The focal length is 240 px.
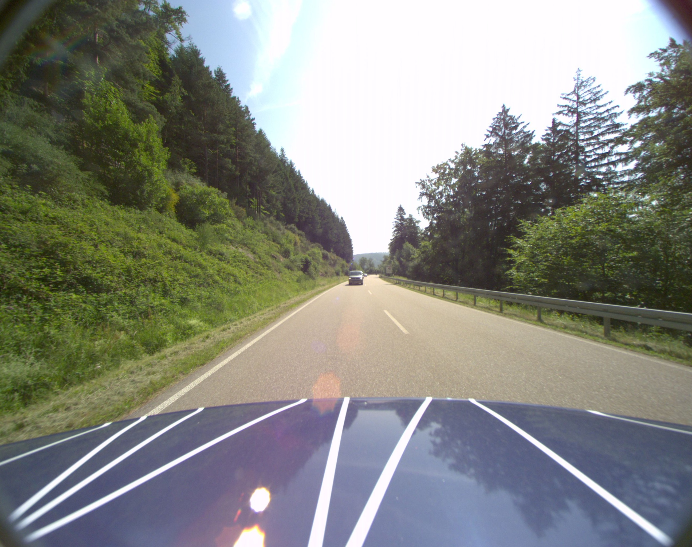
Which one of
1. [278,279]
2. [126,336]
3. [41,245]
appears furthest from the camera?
[278,279]

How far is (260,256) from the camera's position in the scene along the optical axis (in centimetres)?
2365

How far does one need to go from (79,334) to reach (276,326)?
448 cm

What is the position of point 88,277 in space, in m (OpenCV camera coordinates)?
(-6.92, 0.04, 6.50)

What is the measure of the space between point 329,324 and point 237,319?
5.09 meters

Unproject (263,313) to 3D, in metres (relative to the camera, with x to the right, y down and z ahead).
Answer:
(-4.01, 1.79, 11.62)

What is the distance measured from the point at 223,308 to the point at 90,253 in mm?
4337

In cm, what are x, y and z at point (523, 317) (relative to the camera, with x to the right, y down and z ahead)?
(637, 148, 876)

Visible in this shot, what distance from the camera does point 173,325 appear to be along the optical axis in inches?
293

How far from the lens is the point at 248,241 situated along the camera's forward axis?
25721mm

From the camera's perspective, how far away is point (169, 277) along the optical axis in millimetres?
9391

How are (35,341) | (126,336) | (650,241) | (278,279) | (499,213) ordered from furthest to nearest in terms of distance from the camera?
(499,213) → (278,279) → (650,241) → (126,336) → (35,341)

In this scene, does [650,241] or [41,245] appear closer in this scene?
[41,245]

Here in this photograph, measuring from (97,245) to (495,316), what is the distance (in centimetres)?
1394

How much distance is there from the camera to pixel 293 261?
33.5 m

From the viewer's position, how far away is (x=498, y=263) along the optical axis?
38546 mm

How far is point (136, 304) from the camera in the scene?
284 inches

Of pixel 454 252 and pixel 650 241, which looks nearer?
pixel 650 241

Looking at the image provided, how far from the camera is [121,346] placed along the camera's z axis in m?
5.68

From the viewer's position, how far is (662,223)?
10233mm

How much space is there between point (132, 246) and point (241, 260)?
30.2 feet

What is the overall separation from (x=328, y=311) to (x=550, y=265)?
11888 millimetres
